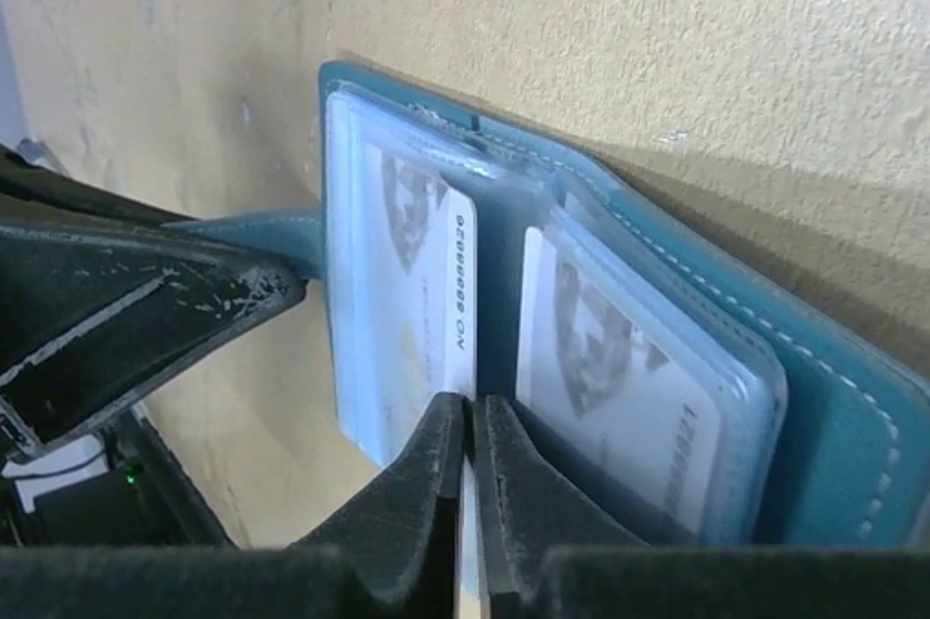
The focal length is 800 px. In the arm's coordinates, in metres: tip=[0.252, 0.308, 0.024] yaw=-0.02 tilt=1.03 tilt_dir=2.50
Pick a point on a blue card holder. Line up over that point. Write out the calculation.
Blue card holder: pixel (868, 431)
Spot straight below the gripper: (532, 384)
Gap right in the image ≈ 0.071 m
Gap up in the image ≈ 0.023 m (as if seen from straight overhead; perspective puts the point's pixel below the landing spot)
Image right, in the arm's axes = (cos(yaw), sin(yaw)) = (cos(-0.02), sin(-0.02)) = (1.000, -0.020)
Image up, in the arm's axes = (-sin(yaw), cos(yaw)) = (0.020, 1.000)
Move = gap right * image right + gap up * image up = 0.071 * (1.000, -0.020) + 0.023 * (0.020, 1.000) = (0.071, 0.022) m
Target = tip + move = (0.252, 0.308) + (0.071, 0.022) = (0.323, 0.330) m
Distance to move = sqrt(0.071^2 + 0.022^2) = 0.074 m
Lined up before the move (within 0.02 m)? 0.074 >= 0.02, so no
